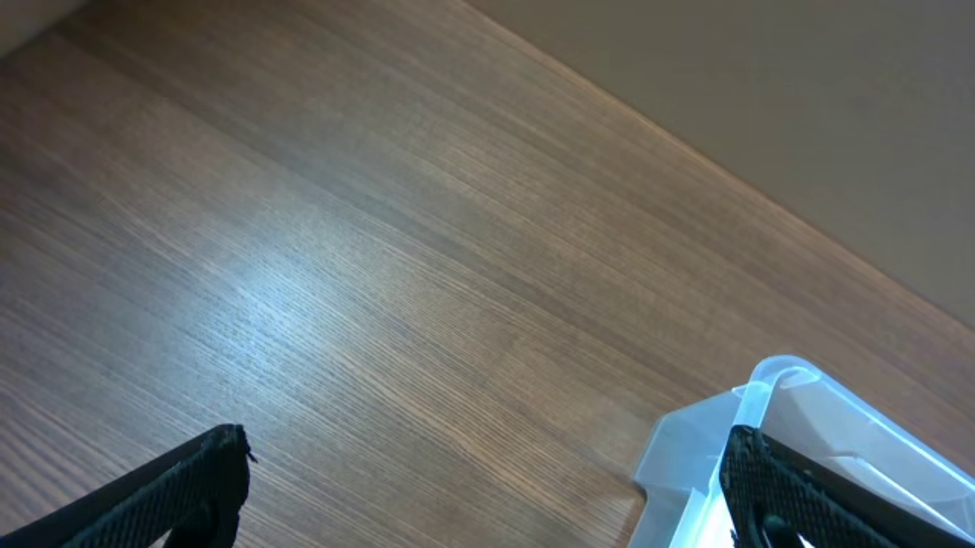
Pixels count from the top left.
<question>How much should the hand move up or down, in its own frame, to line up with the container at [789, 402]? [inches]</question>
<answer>Down by 5.3 in.</answer>
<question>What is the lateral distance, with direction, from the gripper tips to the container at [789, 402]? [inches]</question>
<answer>Right by 7.4 in.</answer>
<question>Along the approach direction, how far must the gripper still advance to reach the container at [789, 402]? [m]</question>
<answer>0.171 m.</answer>
